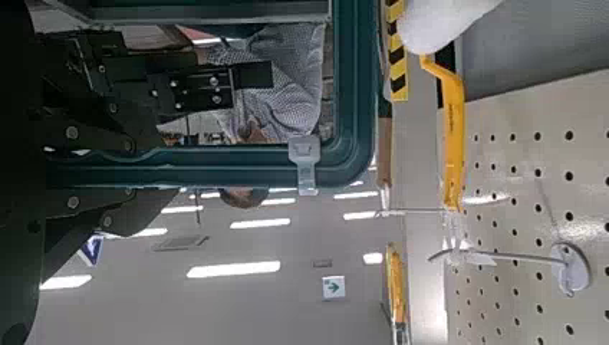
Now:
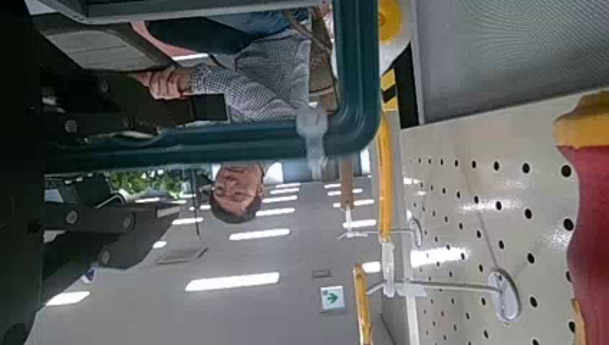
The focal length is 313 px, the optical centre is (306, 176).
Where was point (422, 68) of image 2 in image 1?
[465, 46]
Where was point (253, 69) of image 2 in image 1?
[267, 52]
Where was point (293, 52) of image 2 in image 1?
[308, 36]
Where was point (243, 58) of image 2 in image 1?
[257, 42]
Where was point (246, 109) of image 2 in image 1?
[262, 93]
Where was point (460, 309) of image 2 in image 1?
[506, 286]
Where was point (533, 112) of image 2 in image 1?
out of view
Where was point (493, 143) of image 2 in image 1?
[566, 111]
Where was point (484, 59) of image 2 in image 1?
[548, 30]
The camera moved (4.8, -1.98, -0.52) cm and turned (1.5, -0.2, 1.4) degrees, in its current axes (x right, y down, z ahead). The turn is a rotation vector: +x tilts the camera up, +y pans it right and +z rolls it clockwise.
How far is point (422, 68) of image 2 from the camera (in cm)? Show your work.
In image 1: (465, 46)
Lens distortion: small
With the camera's turn undone = (465, 46) rotated by (-1.5, 0.2, -1.4) degrees = (462, 51)
Shift in x = 462 − 422 = 40 px
Pixels from centre = 462 − 306 = 156 px
Depth = (focal length × move right − pixels from centre × move ahead) / shift = (313 × 4.8 − 156 × (-0.52)) / 40 = (1502.4 − (-81.12)) / 40 = 1583.52 / 40 = 39.6 cm
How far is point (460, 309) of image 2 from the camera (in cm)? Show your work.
In image 1: (506, 286)
Lens distortion: small
With the camera's turn undone = (506, 286) rotated by (-1.5, 0.2, -1.4) degrees = (512, 291)
Shift in x = 512 − 460 = 52 px
Pixels from centre = 512 − 306 = 206 px
Depth = (focal length × move right − pixels from centre × move ahead) / shift = (313 × 4.8 − 206 × (-0.52)) / 52 = (1502.4 − (-107.12)) / 52 = 1609.52 / 52 = 31.0 cm
